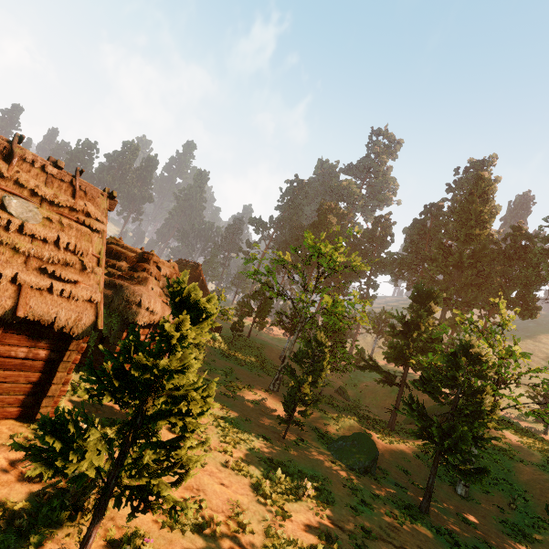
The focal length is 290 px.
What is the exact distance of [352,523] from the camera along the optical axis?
427 inches

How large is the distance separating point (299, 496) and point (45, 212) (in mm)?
13716

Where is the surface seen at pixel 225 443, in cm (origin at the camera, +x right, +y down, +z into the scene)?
(-220, 761, 1307)

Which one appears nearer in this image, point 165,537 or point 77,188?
point 165,537

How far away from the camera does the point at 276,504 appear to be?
10.1 metres

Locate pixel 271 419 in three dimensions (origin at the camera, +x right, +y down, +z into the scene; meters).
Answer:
(-0.15, 9.20, 18.36)

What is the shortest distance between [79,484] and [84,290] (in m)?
5.92

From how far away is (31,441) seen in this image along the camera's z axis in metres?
8.38

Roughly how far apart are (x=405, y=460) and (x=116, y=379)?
21233mm

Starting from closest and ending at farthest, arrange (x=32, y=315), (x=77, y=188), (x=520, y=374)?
1. (x=32, y=315)
2. (x=77, y=188)
3. (x=520, y=374)

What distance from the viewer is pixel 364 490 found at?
13924mm

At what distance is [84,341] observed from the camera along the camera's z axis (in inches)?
386

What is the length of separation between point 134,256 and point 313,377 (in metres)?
13.0

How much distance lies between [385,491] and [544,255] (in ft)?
125

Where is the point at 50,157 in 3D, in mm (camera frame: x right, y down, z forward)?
(-8505, -4437, 11255)

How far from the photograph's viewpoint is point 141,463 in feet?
17.5

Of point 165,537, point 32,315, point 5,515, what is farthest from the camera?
point 32,315

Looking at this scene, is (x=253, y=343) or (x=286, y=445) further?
(x=253, y=343)

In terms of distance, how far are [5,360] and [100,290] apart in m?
3.14

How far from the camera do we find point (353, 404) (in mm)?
30856

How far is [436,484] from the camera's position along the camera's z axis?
58.2 ft

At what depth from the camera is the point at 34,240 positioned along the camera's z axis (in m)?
9.28
